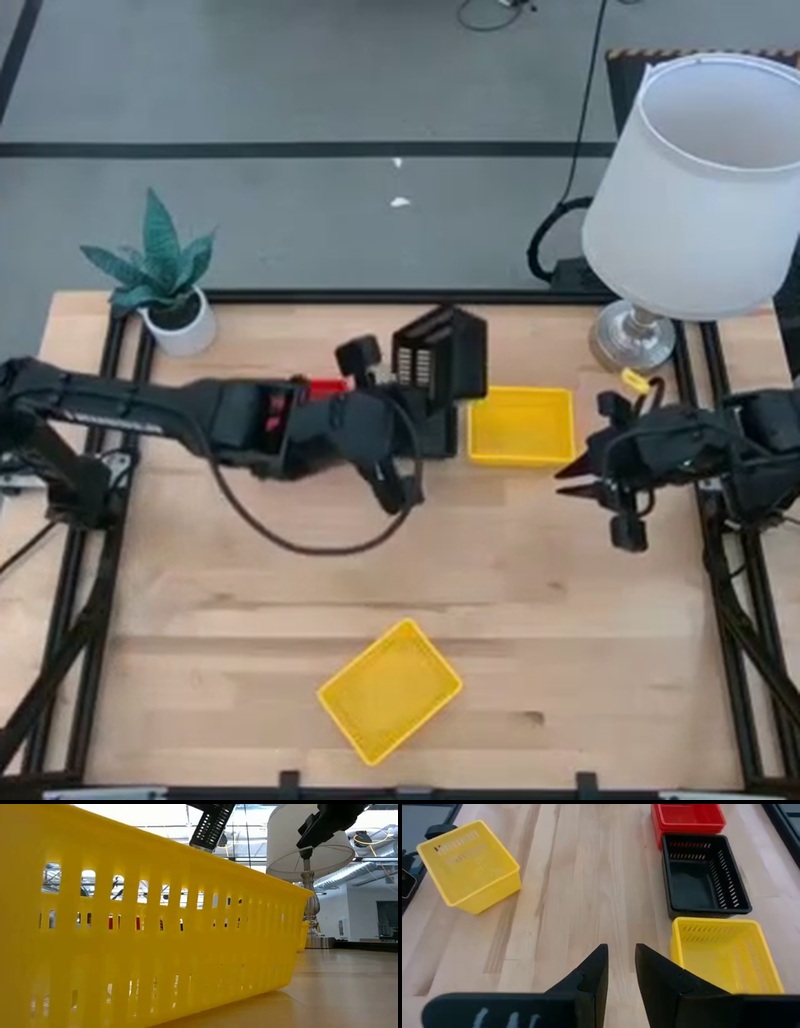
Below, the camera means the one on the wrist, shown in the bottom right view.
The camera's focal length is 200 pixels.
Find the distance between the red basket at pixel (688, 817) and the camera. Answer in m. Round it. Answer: 0.44 m.
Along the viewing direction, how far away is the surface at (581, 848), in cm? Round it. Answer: 40 cm.
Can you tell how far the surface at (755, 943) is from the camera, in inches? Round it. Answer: 10 in.
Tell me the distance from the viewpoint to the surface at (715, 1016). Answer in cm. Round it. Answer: 4 cm.
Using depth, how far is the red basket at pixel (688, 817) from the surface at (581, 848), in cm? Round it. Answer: 25 cm.
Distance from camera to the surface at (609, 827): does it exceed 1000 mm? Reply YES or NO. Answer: NO.
